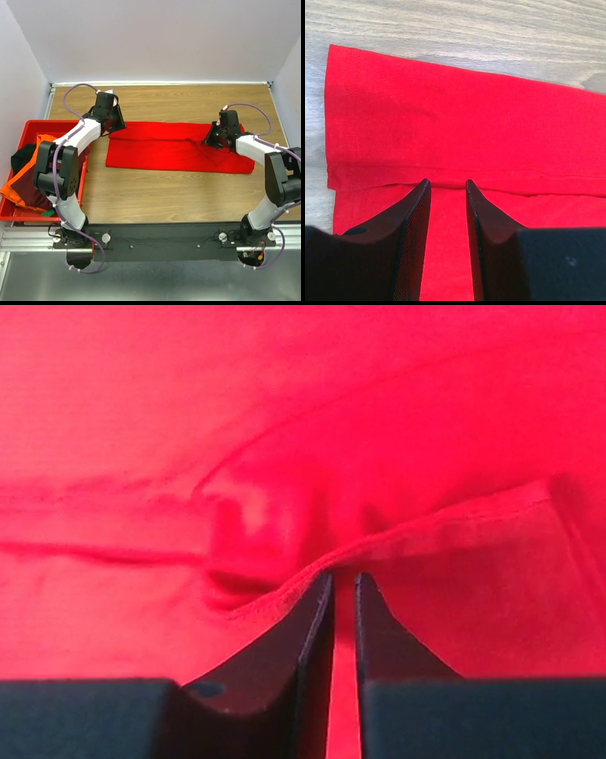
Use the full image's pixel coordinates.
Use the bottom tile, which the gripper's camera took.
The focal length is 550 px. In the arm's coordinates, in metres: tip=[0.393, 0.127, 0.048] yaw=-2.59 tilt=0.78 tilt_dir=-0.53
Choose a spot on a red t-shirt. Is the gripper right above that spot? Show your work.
Red t-shirt: at (473, 340)
Where the gripper would land: (370, 566)
Gap right in the image: about 0.028 m
Gap up in the image: about 0.064 m
Image right, in the arm's axes = (cos(yaw), sin(yaw)) = (cos(-2.59), sin(-2.59)) = (-0.852, -0.524)
Image up, in the arm's axes = (-sin(yaw), cos(yaw)) = (0.524, -0.852)
Move = gap right * image right + gap up * image up = 0.028 * (-0.852, -0.524) + 0.064 * (0.524, -0.852) = (0.010, -0.069) m
Target = tip + move = (0.393, 0.127) + (0.010, -0.069) = (0.403, 0.058) m
Distance to move = sqrt(0.010^2 + (-0.069)^2) = 0.070 m
Lined up (within 0.02 m)? 0.070 >= 0.02, so no
